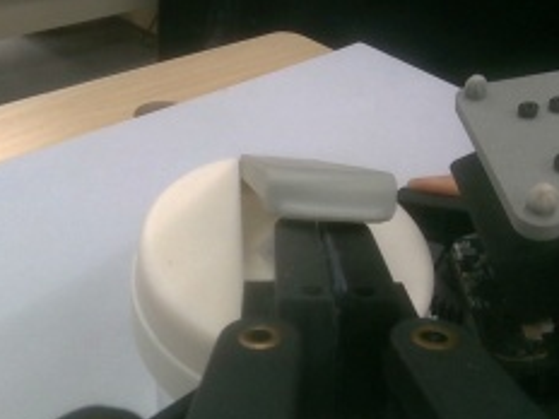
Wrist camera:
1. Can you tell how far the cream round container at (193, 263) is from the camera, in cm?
12.8cm.
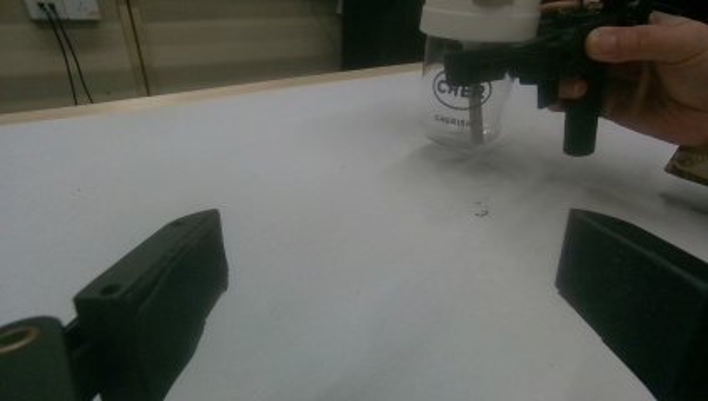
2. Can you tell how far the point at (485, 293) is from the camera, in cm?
19.7cm.
